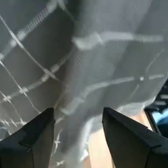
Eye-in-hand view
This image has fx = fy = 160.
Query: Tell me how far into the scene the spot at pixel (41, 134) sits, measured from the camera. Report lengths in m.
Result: About 0.067 m.
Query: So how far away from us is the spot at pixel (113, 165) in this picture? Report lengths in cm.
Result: 37.2 cm.
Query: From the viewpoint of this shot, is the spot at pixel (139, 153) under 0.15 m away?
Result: yes
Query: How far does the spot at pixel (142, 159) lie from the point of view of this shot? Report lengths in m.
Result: That's 0.064 m.
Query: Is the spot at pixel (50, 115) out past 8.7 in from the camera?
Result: no
